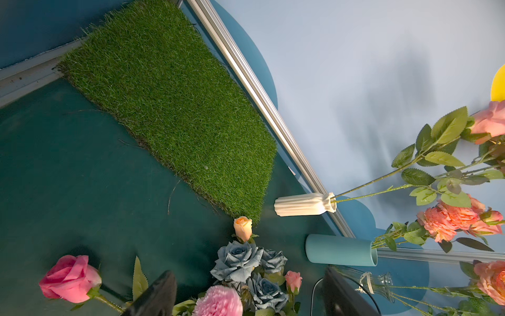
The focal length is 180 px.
Query: Tell me the along-axis distance from the gripper's tips to the white ribbed vase. In meters, please.
Result: 0.325 m
Query: can u tell if the white ribbed vase is left or right of gripper
Result: right
